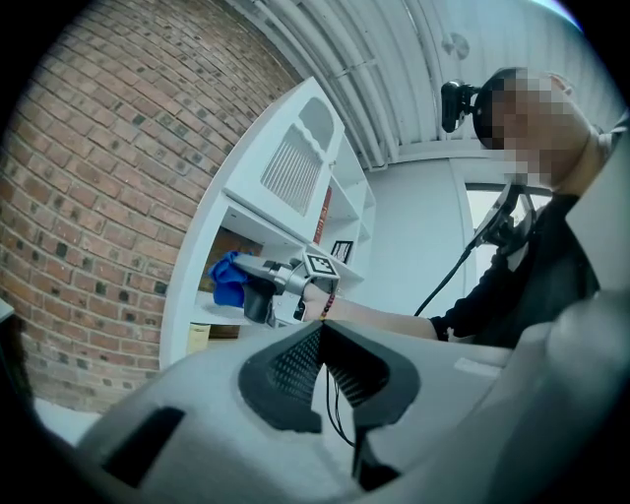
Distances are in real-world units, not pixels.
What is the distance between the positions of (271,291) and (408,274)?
1.150 meters

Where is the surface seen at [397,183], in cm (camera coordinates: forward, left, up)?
(143.2, -84.1, 71.8)

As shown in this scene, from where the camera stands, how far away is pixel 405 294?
1.030 metres

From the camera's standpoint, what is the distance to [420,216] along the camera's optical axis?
3.943 feet

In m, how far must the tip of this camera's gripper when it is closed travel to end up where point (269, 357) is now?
0.061

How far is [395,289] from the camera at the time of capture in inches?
42.33

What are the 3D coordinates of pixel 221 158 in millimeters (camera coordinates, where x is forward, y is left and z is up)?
(485, 398, 369)

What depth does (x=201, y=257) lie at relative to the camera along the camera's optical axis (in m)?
0.237

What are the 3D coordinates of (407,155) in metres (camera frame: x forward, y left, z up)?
(1.369, -0.984, 1.069)

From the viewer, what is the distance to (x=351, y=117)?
1084 millimetres

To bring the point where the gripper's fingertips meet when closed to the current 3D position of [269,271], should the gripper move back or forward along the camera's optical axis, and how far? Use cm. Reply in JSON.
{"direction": "forward", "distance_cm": 12.8}

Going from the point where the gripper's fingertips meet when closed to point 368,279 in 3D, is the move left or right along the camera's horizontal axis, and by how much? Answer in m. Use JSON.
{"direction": "right", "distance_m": 0.395}

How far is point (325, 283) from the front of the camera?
26.8 centimetres

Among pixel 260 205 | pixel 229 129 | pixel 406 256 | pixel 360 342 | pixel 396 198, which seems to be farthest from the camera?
pixel 396 198

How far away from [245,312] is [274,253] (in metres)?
0.339

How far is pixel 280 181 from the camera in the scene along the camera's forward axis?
37.5 centimetres

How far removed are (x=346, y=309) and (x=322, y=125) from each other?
686 millimetres

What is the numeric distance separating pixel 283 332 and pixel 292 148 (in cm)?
48.3

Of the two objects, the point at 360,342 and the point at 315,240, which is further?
the point at 315,240

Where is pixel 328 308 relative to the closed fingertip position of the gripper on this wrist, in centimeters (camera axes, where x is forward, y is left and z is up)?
(11.7, -0.6, -4.1)

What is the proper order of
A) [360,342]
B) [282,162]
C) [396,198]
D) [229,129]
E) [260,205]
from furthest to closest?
1. [396,198]
2. [229,129]
3. [282,162]
4. [260,205]
5. [360,342]

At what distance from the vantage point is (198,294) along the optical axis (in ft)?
1.200

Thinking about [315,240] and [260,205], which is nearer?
[260,205]

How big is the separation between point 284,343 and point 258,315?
187mm

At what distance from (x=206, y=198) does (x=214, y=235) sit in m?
0.185

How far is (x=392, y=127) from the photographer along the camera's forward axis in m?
1.279

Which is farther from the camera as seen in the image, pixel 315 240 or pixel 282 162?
pixel 315 240
